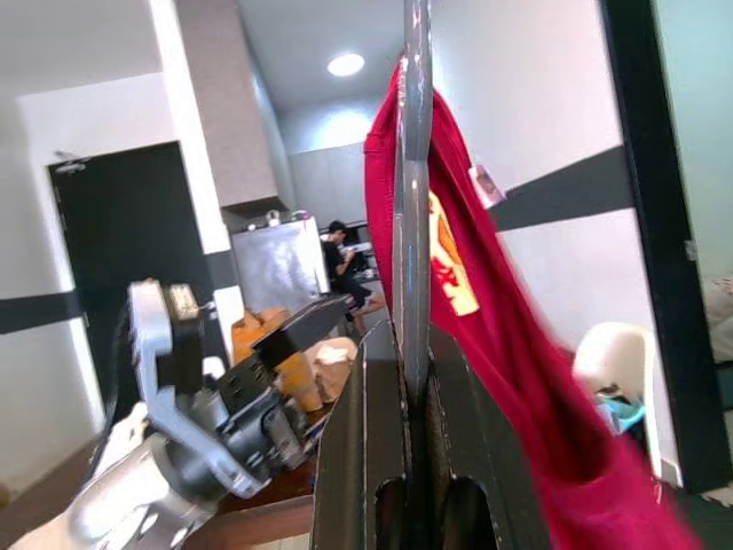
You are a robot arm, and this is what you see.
[request] Does the surface at (x=409, y=501) lie beyond 4 cm of the camera?
[reply] Yes
[request] Which lies at the greater depth: the surface at (x=160, y=370) or the surface at (x=367, y=342)?
[reply] surface at (x=160, y=370)
[request] For this photo, is the surface at (x=209, y=431) or the surface at (x=444, y=382) closer to the camera?
[reply] surface at (x=444, y=382)
[request] What's the distance from my viewpoint to the surface at (x=633, y=370), in centimetres? Number only.
[reply] 91.1
[request] Say the depth of the surface at (x=293, y=330). [centimetres] Number only.
[reply] 29.6
[request] The surface at (x=160, y=370) from the surface at (x=444, y=382), distance, in centimetres? Number only.
[reply] 19.5
